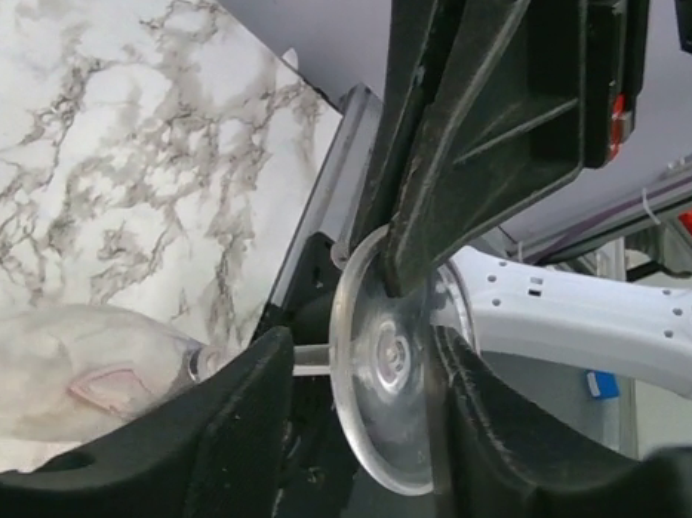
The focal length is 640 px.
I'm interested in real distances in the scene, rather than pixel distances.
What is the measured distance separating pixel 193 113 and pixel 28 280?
0.202 m

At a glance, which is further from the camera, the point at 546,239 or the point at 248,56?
the point at 546,239

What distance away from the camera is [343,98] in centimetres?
71.1

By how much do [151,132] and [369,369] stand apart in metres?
0.401

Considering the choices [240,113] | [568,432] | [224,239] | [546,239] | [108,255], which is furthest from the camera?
[546,239]

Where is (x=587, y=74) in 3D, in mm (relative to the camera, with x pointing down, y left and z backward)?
(-53, -70, -180)

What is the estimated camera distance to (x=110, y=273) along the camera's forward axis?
0.447 m

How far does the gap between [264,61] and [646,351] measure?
0.434 meters

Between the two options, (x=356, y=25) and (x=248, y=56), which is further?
(x=356, y=25)

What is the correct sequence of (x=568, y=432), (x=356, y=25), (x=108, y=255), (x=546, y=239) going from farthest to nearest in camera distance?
1. (x=546, y=239)
2. (x=356, y=25)
3. (x=108, y=255)
4. (x=568, y=432)

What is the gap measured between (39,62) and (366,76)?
1.110 ft

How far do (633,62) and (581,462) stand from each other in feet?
0.496

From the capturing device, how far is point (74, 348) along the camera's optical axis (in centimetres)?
40.9

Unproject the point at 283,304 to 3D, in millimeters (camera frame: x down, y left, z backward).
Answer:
(37, 51, -536)

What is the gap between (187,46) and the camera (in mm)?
565

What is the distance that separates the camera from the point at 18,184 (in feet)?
1.398

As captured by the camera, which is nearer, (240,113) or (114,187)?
(114,187)

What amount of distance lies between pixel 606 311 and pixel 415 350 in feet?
0.880

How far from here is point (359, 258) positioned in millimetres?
161

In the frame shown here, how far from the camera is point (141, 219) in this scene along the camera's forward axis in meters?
0.478

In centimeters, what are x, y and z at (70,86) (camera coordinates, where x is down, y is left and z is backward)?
(-12.5, 19.8, -47.6)

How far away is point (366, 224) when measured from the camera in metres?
0.163

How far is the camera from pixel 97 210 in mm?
457
